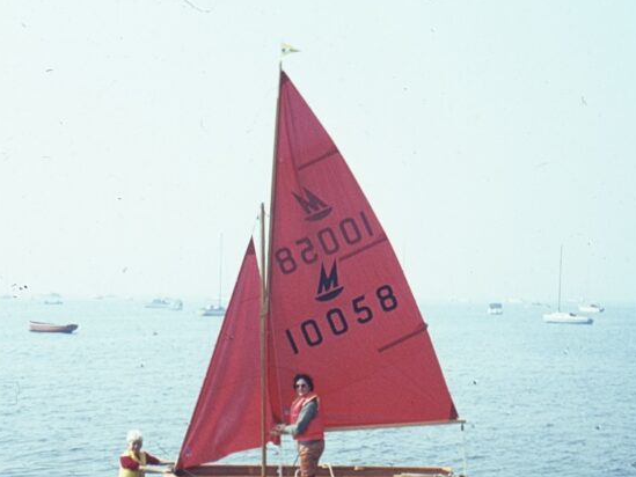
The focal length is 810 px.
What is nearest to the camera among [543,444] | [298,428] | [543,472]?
[298,428]

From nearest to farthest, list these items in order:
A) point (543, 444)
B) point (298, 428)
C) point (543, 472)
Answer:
point (298, 428)
point (543, 472)
point (543, 444)

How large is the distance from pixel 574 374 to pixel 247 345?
49742 mm

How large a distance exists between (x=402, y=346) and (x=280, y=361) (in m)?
2.57

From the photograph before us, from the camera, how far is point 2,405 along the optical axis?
42.7 meters

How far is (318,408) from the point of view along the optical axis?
16.5 m

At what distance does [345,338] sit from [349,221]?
2447mm

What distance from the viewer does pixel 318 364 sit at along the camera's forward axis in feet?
55.8

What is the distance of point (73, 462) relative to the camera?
27.4m

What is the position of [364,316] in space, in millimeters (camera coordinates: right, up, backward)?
(975, -1643, -17048)

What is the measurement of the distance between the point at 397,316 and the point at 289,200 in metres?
3.35

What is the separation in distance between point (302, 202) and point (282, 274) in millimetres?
1560

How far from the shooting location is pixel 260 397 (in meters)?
17.7

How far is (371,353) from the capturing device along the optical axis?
1701 cm

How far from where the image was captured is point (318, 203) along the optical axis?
55.0 ft

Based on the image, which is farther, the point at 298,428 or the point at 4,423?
the point at 4,423

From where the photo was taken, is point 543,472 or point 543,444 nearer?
point 543,472

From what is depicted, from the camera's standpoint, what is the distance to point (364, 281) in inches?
668

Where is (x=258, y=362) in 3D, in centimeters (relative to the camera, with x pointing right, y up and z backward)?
(-128, -271, -1780)

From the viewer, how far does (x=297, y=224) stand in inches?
660

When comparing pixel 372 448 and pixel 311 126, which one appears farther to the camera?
pixel 372 448

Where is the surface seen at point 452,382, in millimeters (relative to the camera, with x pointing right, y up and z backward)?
(9111, -9784, -54707)

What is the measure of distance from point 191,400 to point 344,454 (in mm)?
18982
